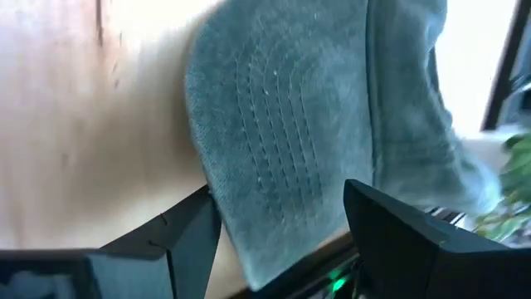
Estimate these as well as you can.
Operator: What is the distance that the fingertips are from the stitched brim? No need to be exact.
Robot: 38 millimetres
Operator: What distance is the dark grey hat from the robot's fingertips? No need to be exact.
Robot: 45 millimetres
